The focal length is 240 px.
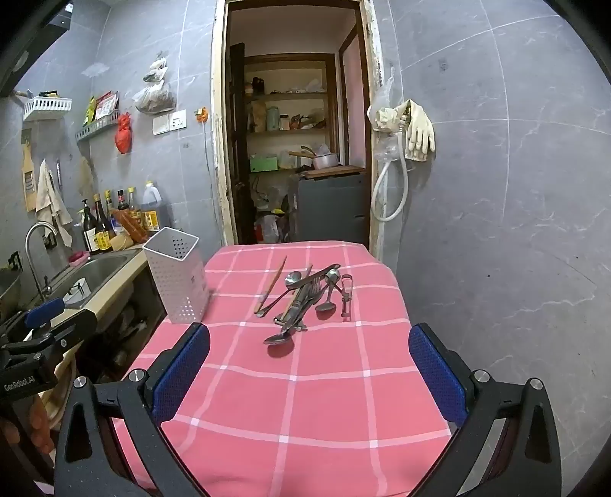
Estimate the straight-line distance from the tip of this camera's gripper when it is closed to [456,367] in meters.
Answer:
0.08

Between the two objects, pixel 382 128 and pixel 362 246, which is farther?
pixel 382 128

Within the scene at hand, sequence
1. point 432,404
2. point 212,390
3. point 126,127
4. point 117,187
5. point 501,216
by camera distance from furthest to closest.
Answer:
point 117,187
point 126,127
point 501,216
point 212,390
point 432,404

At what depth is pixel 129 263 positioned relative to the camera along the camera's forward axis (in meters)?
0.65

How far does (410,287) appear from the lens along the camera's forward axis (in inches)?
41.35

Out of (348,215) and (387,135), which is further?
(348,215)

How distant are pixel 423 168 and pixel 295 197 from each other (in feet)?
2.73

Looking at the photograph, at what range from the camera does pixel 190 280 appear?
15.27 inches

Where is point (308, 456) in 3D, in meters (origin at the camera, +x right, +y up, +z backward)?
(0.002, -0.213, -0.185)

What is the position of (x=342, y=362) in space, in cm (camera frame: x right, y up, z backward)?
(5.2, -15.3, -31.7)

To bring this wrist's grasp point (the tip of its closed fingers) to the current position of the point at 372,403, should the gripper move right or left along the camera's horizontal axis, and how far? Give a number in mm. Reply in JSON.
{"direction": "right", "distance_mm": 82}

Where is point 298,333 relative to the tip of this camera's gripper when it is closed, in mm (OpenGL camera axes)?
(-15, -92, -257)

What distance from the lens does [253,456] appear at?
18.1 centimetres

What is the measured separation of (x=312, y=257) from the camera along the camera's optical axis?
63.4cm

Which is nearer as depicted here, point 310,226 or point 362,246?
point 362,246

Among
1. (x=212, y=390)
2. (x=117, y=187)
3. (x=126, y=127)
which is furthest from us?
(x=117, y=187)

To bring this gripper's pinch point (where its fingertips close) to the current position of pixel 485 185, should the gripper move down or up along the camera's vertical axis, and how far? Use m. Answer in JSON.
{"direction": "up", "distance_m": 0.245}

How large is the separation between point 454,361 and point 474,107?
2.514 feet

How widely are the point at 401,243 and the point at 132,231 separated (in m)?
1.25

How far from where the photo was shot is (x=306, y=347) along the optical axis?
0.35 meters

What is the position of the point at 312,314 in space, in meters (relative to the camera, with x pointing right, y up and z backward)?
(0.011, -0.104, -0.426)

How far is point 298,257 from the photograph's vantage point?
639 millimetres

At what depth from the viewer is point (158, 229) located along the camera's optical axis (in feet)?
2.89

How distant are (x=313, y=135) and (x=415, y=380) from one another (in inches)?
90.07

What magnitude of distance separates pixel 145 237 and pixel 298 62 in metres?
2.08

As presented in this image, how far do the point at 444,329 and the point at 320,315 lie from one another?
2.105 feet

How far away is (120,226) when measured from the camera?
793 mm
